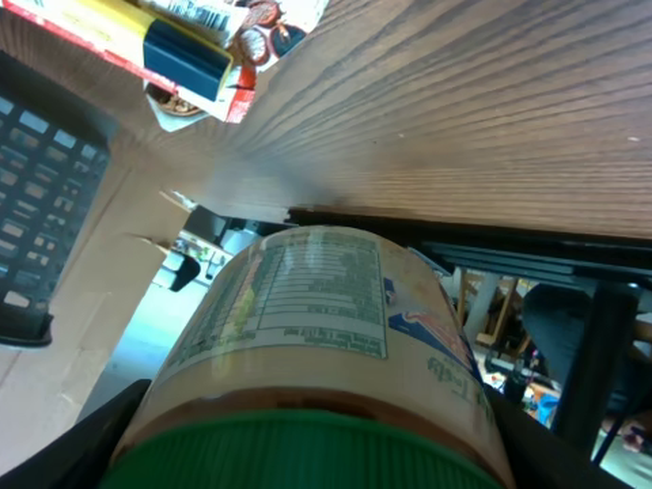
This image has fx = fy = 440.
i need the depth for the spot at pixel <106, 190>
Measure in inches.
34.9 inches.

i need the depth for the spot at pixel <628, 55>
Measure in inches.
5.7 inches.

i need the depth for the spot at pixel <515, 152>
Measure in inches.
9.0 inches.

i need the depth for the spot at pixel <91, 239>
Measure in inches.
35.0 inches.

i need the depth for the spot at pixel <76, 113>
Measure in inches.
20.1 inches.

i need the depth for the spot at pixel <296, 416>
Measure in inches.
2.2 inches.

